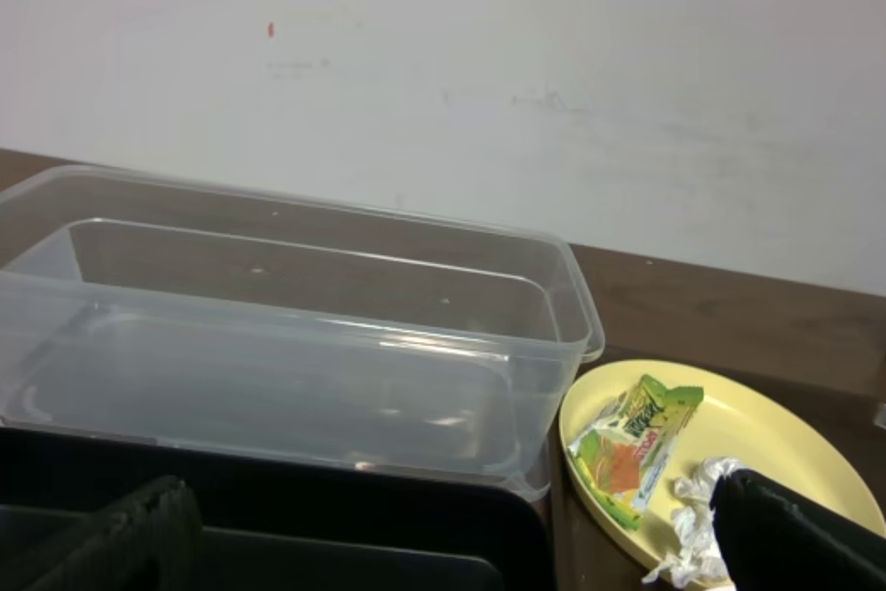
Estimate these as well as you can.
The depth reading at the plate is 14.1 inches.
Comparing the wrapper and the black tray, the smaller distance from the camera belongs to the black tray.
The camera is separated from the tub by 9.7 inches.
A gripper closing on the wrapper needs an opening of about 1.9 inches.
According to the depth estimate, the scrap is 11.5 inches from the camera.
